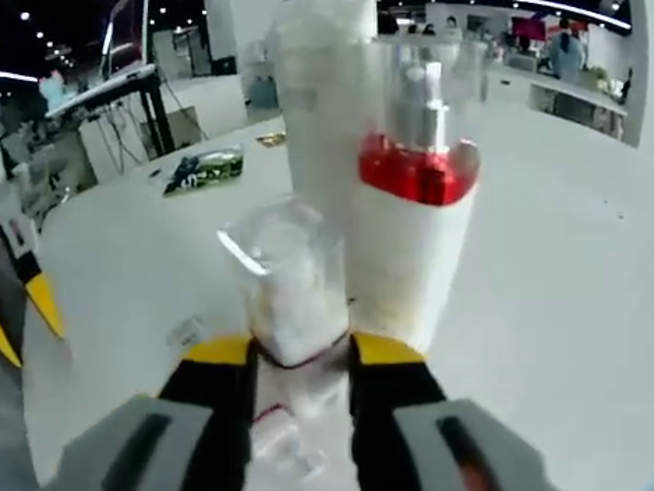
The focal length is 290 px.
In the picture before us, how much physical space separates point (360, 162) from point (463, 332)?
5.65 inches

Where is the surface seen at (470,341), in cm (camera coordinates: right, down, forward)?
(9.5, 6.6, 17.0)

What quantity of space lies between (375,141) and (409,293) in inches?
2.20

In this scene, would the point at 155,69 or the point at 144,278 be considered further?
the point at 155,69

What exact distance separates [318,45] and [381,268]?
0.088 meters

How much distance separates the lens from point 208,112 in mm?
1745

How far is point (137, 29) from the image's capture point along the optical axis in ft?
1.320

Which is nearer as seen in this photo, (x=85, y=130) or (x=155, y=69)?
(x=155, y=69)

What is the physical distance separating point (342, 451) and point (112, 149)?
1944 millimetres

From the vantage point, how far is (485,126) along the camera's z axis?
1.692 feet

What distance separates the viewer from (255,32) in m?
3.427

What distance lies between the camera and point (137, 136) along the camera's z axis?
1432 mm

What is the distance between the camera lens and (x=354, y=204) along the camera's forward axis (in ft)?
0.359

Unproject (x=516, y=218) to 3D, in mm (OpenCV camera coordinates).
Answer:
(205, -21, 265)

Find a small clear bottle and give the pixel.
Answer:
[290,285]

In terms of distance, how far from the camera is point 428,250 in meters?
0.090

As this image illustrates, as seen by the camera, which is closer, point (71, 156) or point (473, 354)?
point (473, 354)

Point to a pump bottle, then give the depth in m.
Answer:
[416, 228], 0.087 m

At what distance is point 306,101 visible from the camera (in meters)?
0.108
